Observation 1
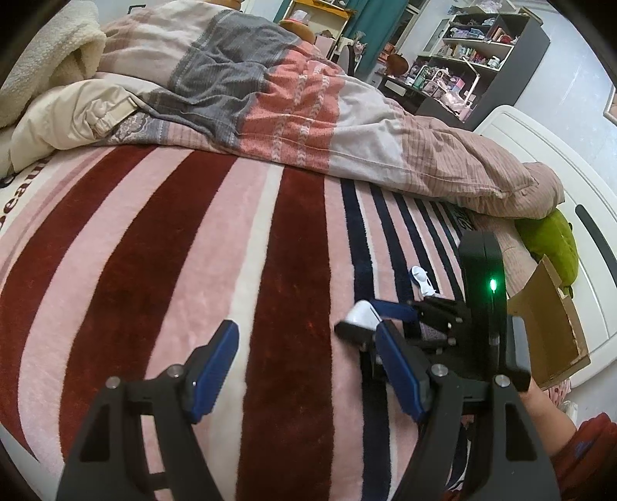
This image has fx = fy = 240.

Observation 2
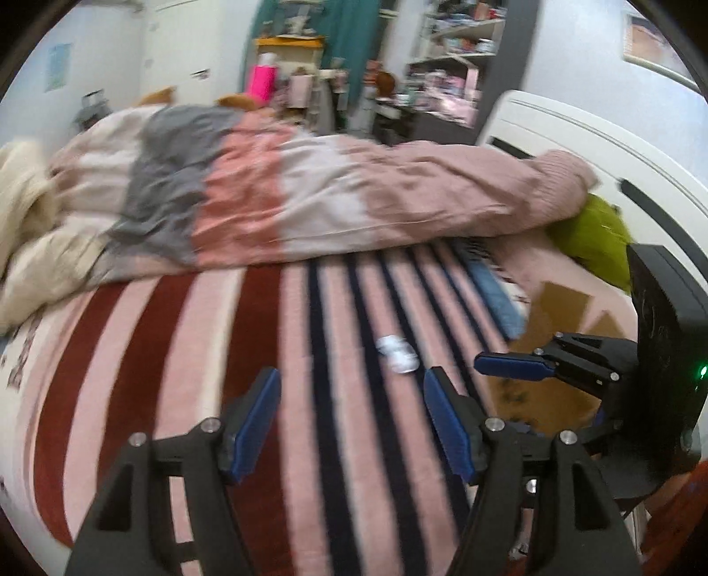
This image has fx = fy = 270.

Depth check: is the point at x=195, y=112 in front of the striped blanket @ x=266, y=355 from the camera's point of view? no
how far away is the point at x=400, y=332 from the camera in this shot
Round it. 0.40 meters
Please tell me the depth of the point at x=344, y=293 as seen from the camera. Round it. 0.44 meters
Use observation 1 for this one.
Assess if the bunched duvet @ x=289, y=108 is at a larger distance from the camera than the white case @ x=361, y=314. yes
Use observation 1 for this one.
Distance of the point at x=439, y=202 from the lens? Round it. 0.59 meters
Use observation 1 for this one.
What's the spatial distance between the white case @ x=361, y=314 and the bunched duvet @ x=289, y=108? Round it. 0.34 meters
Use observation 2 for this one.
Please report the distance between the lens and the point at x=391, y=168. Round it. 0.51 meters
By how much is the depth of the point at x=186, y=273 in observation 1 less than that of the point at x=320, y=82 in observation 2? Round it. 1.23 meters
